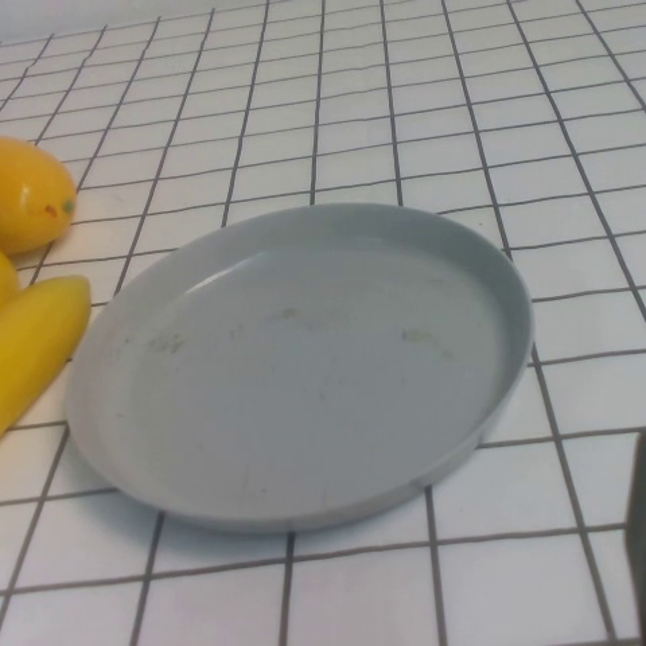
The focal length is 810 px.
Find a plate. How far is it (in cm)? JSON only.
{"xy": [311, 362], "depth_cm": 35.4}
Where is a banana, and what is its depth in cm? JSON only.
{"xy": [8, 362], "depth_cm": 33.3}
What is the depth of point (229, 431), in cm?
32.8
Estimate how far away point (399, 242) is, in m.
0.410
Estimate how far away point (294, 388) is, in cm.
34.3
